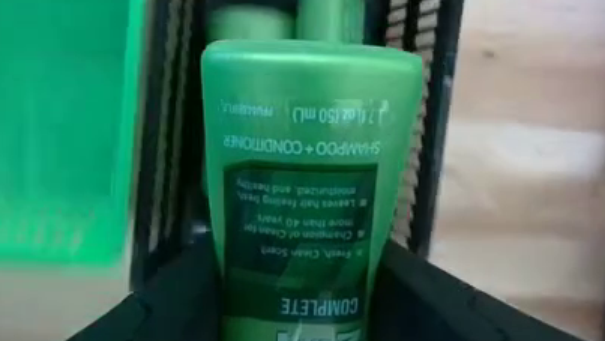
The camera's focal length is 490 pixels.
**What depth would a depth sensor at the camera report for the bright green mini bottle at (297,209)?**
7.9 cm

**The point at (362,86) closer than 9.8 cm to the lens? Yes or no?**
yes

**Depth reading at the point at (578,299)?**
27.3 cm

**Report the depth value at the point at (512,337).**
6.5 cm

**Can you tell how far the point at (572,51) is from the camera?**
26.0 cm

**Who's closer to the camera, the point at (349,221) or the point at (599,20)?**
the point at (349,221)

